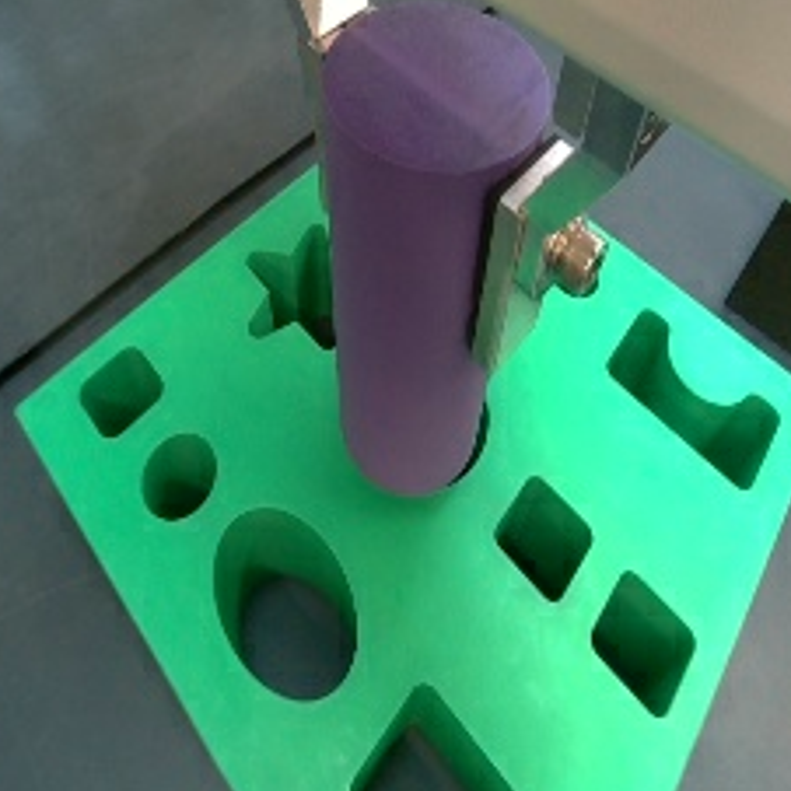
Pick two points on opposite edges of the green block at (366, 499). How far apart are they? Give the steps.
Physical size: about 25.4 cm
Edge pixels: (57, 377), (734, 644)
Apparent size = sqrt((734 - 57)^2 + (644 - 377)^2) = 728 px
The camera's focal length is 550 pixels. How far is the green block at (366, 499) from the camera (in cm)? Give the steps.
Distance from the camera = focal length * physical size / apparent size = 550 * 25.4 / 728 = 19.2 cm
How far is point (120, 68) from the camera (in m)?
0.29
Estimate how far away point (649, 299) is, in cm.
24.3
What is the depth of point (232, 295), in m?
0.24
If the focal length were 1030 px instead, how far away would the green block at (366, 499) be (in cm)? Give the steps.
Distance from the camera = focal length * physical size / apparent size = 1030 * 25.4 / 728 = 35.9 cm
